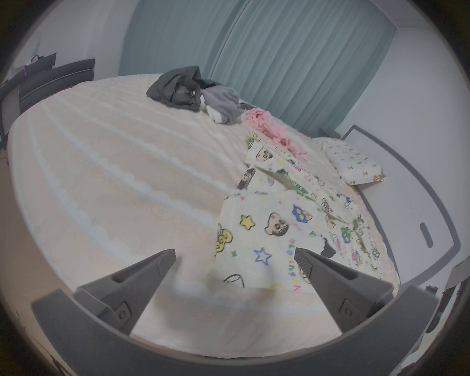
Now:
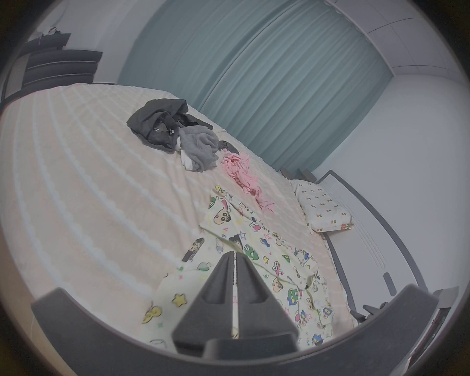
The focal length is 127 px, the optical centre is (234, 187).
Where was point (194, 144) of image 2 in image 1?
[219, 99]
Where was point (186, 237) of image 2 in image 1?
[234, 171]
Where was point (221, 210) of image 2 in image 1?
[262, 149]
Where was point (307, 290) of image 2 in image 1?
[355, 231]
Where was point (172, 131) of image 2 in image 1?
[193, 93]
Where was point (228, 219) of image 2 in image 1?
[271, 156]
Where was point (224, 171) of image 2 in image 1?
[251, 125]
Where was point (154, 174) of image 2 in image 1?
[187, 125]
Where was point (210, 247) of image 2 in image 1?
[261, 178]
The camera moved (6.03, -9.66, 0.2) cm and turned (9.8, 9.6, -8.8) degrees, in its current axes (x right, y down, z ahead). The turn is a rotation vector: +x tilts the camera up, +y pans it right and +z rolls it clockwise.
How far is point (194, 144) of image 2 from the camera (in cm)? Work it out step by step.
In image 1: (219, 99)
Lens distortion: too large to triangulate
Depth ≈ 42.1 cm
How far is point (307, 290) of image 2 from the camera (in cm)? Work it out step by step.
In image 1: (355, 231)
Lens distortion: too large to triangulate
Depth ≈ 31.8 cm
